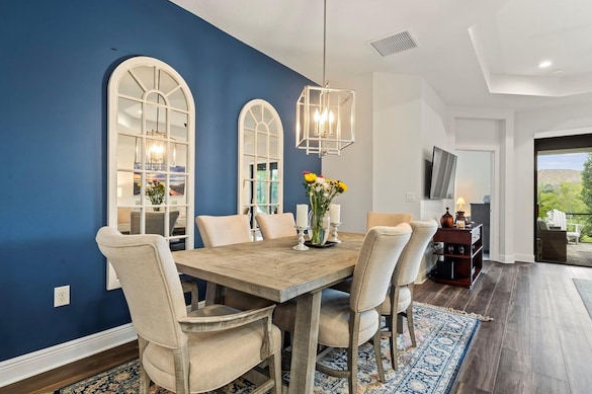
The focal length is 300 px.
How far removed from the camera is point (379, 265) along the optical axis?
1.55 m

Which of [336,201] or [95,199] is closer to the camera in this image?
[95,199]

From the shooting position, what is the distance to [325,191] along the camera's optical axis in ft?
7.01

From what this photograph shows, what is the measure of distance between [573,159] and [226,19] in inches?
246

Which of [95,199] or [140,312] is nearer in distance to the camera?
[140,312]

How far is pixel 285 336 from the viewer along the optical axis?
2.29 metres

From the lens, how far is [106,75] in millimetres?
2276

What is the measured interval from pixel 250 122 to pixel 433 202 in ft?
10.1

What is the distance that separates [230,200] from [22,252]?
1737 mm

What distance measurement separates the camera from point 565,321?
2825 mm

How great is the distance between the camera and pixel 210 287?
2.16 metres

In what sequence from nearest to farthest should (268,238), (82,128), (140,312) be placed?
(140,312), (82,128), (268,238)

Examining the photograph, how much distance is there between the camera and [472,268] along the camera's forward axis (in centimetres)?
412

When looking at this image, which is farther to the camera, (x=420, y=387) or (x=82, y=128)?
(x=82, y=128)

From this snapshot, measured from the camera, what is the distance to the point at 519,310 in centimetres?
313

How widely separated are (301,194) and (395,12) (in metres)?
2.44

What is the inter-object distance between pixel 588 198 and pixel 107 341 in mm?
7195

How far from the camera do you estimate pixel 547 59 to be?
13.6 ft

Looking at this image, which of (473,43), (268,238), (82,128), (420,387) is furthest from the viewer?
(473,43)

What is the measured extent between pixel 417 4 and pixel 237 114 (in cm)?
205

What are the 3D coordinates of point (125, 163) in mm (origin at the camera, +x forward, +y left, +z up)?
(2406, 1378, 271)

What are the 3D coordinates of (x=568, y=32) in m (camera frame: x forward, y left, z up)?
(3.46, -3.19, 1.92)

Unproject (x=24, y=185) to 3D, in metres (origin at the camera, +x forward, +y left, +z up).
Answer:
(1.89, 1.72, 0.07)
